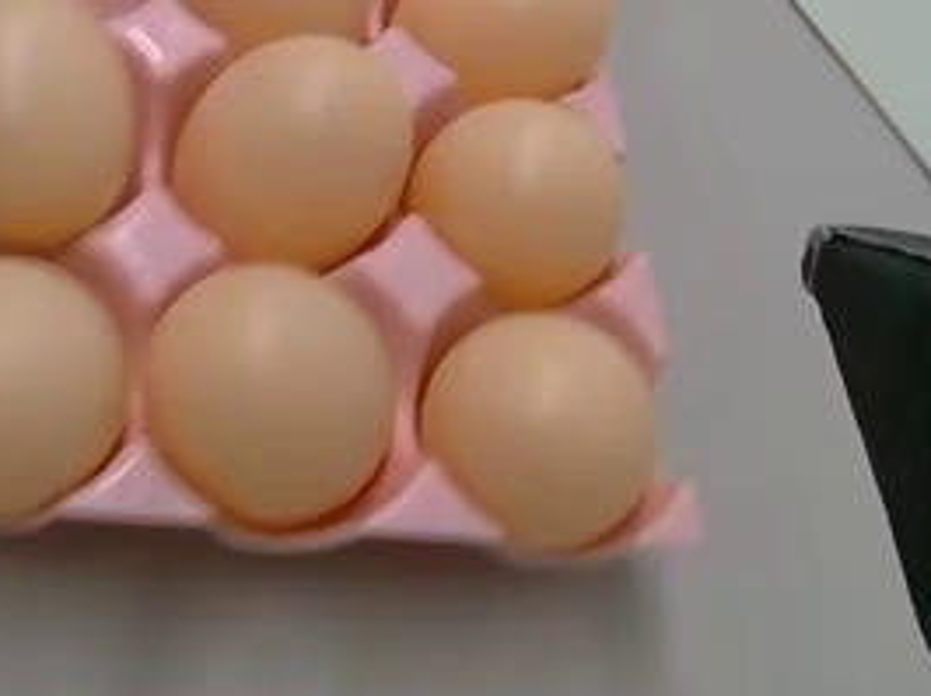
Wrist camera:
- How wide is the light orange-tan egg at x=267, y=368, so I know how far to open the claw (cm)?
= 4
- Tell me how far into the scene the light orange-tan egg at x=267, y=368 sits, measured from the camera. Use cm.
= 20
